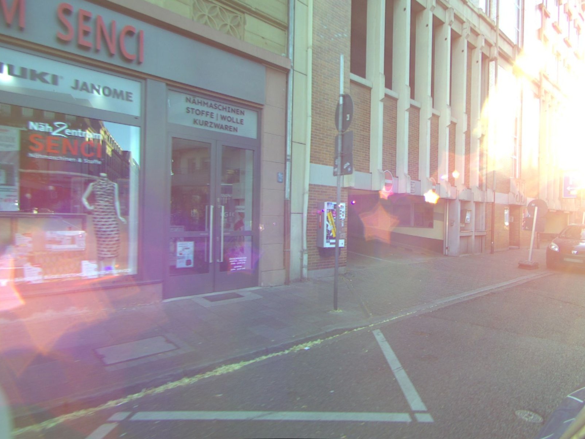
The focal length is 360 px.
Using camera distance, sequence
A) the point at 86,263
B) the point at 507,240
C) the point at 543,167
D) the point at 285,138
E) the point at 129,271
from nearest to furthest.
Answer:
the point at 86,263, the point at 129,271, the point at 285,138, the point at 507,240, the point at 543,167

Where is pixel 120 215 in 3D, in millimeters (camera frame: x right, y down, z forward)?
(-3208, -66, 6729)

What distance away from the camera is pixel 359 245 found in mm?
13566

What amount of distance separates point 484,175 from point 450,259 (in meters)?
5.08

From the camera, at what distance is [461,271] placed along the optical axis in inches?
409

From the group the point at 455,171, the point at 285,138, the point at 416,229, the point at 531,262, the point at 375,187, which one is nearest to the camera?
the point at 285,138

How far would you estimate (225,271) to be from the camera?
6.84 metres

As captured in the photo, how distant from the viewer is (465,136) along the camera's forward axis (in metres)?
13.3

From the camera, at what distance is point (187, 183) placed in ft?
35.7

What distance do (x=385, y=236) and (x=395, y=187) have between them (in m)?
5.65

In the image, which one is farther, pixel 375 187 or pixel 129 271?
pixel 375 187

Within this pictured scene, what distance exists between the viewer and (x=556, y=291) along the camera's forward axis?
7.96 meters

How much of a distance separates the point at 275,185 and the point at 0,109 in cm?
530

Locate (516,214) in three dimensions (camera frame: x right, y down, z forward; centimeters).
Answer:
(1108, -23, 1815)

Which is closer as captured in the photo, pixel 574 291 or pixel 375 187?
pixel 574 291

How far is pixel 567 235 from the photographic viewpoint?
12.3 metres

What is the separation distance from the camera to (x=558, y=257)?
39.3 feet

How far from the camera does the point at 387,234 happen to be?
16.0 m

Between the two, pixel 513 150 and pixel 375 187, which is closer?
pixel 375 187

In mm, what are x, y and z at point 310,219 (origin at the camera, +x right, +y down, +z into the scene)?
(421, 7, 8332)

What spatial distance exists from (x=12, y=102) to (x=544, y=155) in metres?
22.7

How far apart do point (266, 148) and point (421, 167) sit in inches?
253

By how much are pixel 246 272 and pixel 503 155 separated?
14.1m
